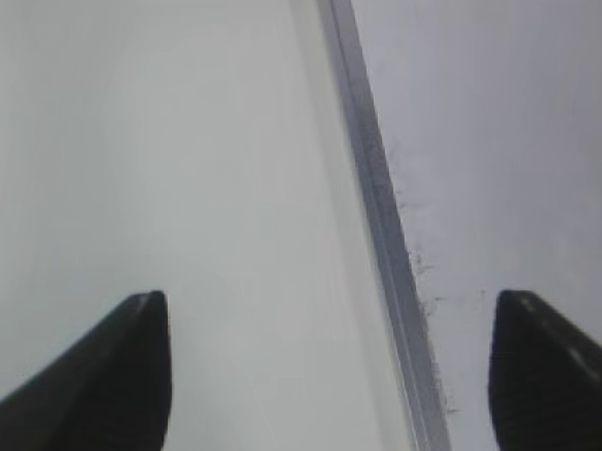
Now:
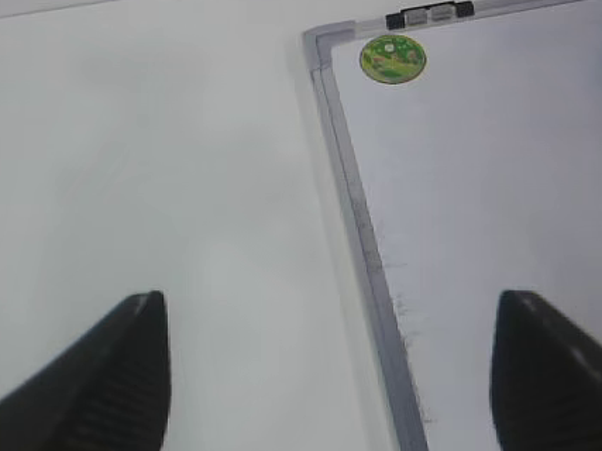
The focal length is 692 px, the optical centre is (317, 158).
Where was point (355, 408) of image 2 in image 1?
[362, 391]
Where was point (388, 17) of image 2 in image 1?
out of view
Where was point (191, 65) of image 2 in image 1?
out of view
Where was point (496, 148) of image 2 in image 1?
[560, 23]
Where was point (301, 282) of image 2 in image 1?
[288, 226]
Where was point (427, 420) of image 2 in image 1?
[451, 410]
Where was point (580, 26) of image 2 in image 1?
out of view
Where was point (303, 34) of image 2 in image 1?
out of view
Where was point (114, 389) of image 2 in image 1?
on the gripper
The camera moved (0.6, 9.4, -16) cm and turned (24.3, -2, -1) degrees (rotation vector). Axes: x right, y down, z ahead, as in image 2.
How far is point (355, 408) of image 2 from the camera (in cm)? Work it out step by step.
In image 1: (362, 391)
Lens distortion: small
Without the rotation = (362, 391) rotated by (-24.3, 2, 1) degrees = (395, 804)
Disparity in y = 804 - 408 = 396 px
Pixels from centre = 804 - 158 = 646 px
Depth = (focal length × move down - pixels from centre × move ahead) / disparity = (692 × 9.4 - 646 × (-16)) / 396 = (6504.8 - (-10336)) / 396 = 16840.8 / 396 = 42.5 cm
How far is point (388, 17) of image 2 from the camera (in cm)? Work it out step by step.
In image 1: out of view, so can't triangulate
Estimated depth ≈ 58.9 cm
